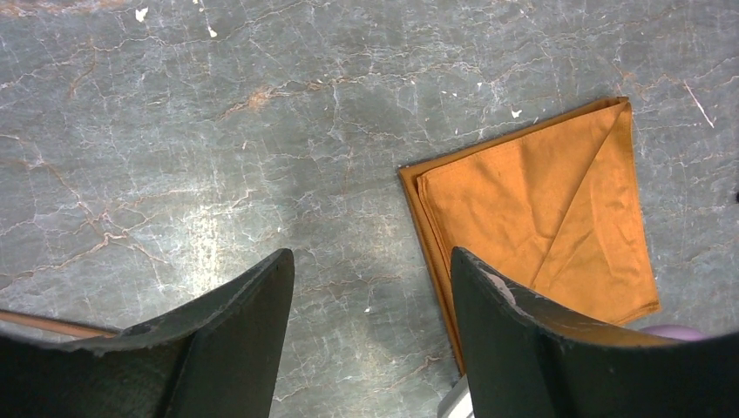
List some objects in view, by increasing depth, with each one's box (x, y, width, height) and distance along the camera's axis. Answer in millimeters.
1. brown wooden stick: [0, 310, 117, 28]; 275 mm
2. orange folded cloth: [399, 98, 261, 275]; 367 mm

